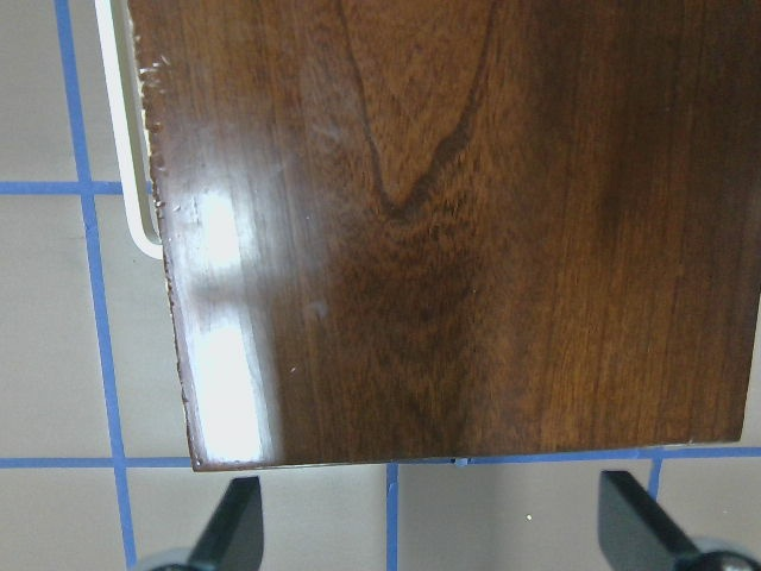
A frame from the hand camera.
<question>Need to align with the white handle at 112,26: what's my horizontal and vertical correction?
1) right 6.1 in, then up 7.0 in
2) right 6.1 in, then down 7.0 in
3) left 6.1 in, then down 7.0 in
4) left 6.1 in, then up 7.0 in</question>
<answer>4)</answer>
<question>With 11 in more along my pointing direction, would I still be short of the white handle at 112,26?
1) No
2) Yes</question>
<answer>1)</answer>
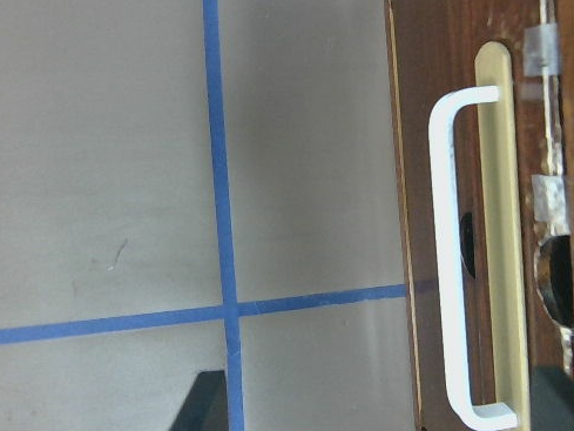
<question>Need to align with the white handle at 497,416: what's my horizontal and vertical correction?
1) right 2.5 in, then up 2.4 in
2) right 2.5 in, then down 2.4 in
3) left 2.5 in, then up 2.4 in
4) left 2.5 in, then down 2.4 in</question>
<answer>2)</answer>
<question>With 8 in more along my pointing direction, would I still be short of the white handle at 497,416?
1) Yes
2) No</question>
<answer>2)</answer>
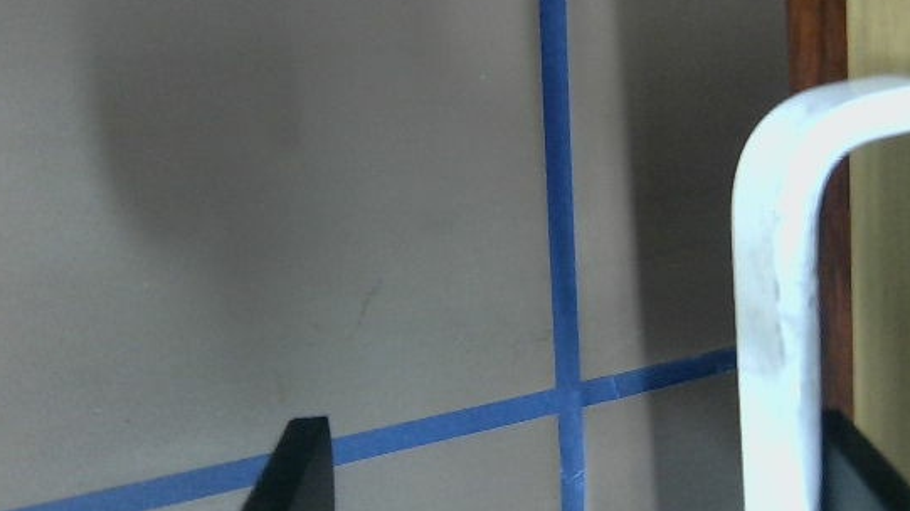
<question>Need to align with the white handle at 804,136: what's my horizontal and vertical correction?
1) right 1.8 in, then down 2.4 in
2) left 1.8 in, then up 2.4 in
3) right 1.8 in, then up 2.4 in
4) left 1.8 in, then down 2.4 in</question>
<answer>3)</answer>
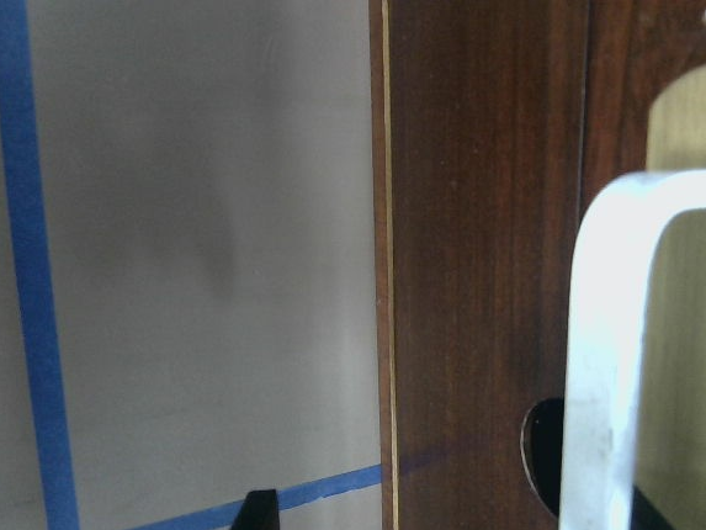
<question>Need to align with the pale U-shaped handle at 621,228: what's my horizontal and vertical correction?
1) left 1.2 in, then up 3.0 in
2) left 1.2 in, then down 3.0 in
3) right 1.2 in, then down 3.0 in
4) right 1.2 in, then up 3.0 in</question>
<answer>4)</answer>
